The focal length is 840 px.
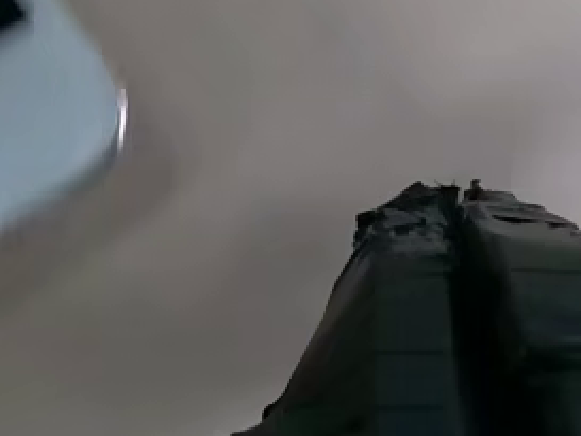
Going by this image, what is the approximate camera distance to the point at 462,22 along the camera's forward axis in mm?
125

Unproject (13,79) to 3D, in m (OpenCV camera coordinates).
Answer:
(-0.030, -0.015, 0.095)

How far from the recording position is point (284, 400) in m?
0.067

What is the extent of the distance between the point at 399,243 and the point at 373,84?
48 millimetres

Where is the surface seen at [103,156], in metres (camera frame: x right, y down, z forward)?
(-0.021, -0.007, 0.096)

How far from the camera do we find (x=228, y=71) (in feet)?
0.368

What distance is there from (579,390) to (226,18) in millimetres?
73

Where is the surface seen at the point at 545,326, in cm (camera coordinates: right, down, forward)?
(1.9, 0.8, 6.3)

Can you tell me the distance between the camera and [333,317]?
0.073 metres

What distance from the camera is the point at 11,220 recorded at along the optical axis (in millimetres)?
94

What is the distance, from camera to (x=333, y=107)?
0.387 ft

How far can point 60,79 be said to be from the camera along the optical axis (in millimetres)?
95

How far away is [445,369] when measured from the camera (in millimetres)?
62

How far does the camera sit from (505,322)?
0.066 m
